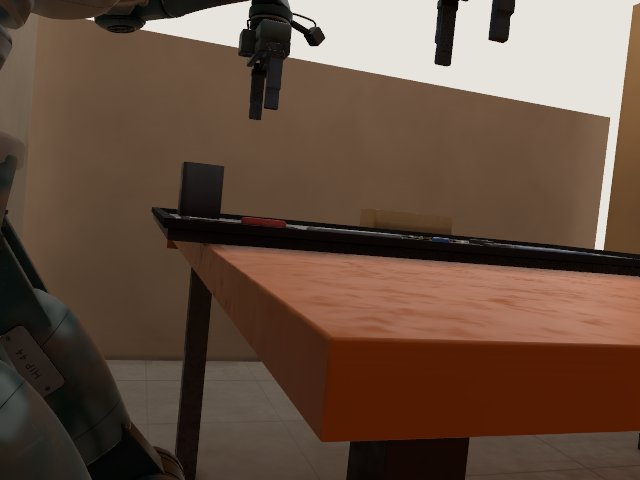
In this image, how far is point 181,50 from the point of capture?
272.2 cm

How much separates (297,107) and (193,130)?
21.74 inches

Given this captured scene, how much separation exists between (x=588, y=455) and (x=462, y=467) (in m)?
2.083

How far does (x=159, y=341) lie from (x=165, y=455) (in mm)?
2184

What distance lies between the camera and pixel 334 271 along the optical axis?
56.0 cm

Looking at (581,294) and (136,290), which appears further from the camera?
(136,290)

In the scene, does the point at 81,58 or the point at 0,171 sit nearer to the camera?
the point at 0,171

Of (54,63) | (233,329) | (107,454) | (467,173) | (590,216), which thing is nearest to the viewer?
(107,454)

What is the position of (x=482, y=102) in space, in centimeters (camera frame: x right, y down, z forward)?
(94.7, -80.1, 325.3)

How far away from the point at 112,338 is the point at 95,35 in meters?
1.438

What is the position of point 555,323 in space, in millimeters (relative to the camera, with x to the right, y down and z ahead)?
(153, 54, 362)

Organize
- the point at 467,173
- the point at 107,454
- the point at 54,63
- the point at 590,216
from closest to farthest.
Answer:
1. the point at 107,454
2. the point at 54,63
3. the point at 467,173
4. the point at 590,216

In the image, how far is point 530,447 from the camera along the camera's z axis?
213.3 centimetres

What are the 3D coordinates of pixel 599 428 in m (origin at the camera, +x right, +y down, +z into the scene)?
(0.154, 0.104, 0.308)

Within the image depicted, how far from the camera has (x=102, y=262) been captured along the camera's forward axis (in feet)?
8.799

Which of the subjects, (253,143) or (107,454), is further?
(253,143)

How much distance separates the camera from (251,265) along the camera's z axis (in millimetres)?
539

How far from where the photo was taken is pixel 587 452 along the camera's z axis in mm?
2140

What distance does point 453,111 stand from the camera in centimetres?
320.0

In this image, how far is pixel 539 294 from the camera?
533 millimetres

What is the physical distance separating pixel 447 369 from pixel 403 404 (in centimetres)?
2.8

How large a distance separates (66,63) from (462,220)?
2233mm

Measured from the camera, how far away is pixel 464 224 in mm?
3276
